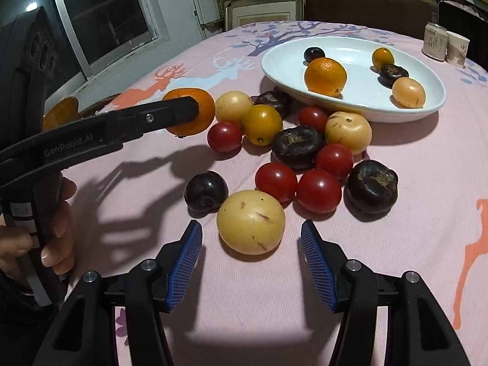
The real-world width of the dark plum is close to 33 millimetres.
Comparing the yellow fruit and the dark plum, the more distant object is the dark plum.
